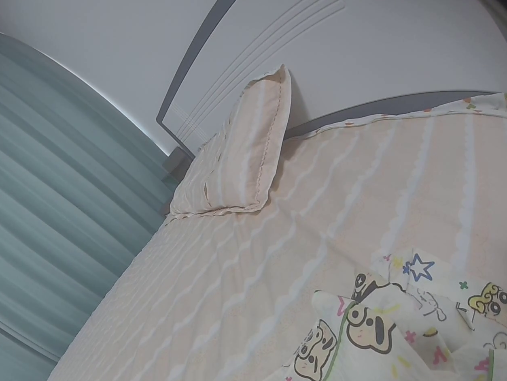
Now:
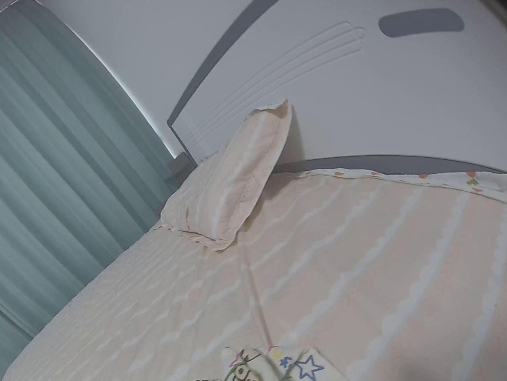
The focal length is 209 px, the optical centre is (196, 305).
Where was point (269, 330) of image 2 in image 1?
[355, 255]
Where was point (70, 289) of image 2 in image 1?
[88, 304]
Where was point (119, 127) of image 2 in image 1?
[108, 136]
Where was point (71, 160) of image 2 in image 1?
[67, 176]
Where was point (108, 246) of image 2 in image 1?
[119, 255]
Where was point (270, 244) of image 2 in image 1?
[311, 190]
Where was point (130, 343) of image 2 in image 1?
[183, 323]
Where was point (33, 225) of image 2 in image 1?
[40, 247]
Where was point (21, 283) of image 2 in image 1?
[37, 308]
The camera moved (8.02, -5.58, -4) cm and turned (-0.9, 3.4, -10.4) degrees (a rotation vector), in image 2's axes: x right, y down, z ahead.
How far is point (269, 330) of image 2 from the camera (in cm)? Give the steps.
Same point in image 1: (355, 255)
Lens distortion: too large to triangulate
Depth ≈ 23.9 cm
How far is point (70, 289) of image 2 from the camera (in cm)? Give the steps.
Same point in image 1: (88, 304)
Lens distortion: too large to triangulate
Depth ≈ 143.4 cm
